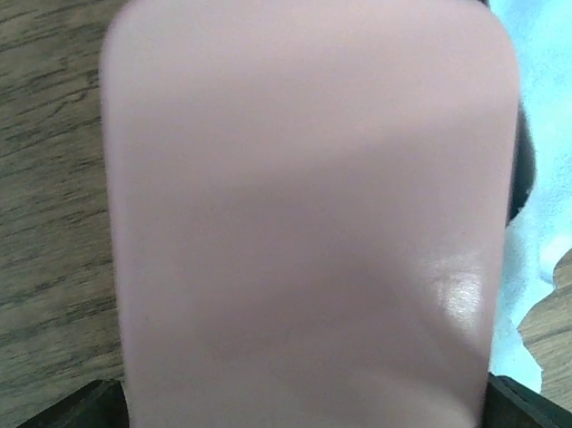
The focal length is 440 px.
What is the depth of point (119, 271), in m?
0.071
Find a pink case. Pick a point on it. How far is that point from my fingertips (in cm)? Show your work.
Where the fingertips would meet: at (301, 403), depth ~ 9.5 cm
Pink case: at (310, 134), depth ~ 7.0 cm
Forward = object depth - fingertip depth = 7.0 - 9.5 = -2.5 cm
Right of the fingertips ~ 0.1 cm
Down from the fingertips ~ -5.2 cm
Total distance = sqrt(forward**2 + right**2 + down**2) = sqrt((-2.5)**2 + 0.1**2 + (-5.2)**2) = 5.8 cm
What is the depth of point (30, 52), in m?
0.086
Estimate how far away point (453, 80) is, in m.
0.071
